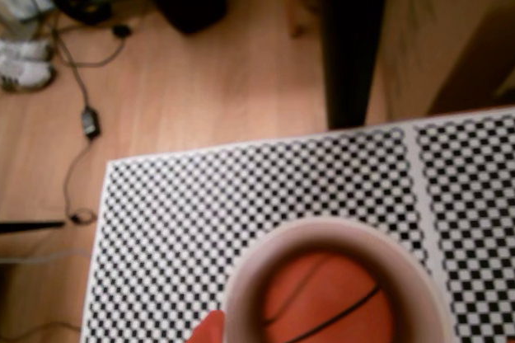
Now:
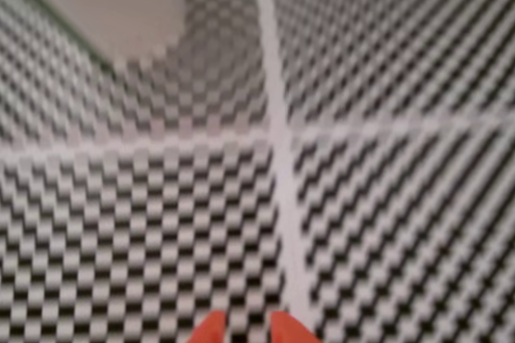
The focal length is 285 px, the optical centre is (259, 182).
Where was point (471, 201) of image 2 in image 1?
out of view
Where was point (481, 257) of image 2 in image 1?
out of view
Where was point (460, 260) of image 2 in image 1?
out of view
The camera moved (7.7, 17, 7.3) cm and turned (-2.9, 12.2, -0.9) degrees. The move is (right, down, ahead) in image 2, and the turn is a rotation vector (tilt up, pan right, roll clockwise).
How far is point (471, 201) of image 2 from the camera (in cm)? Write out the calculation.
Match in image 1: out of view, so can't triangulate
Estimated depth: about 12.1 cm
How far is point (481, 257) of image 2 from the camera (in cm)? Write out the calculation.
Match in image 1: out of view, so can't triangulate
Estimated depth: about 11.5 cm
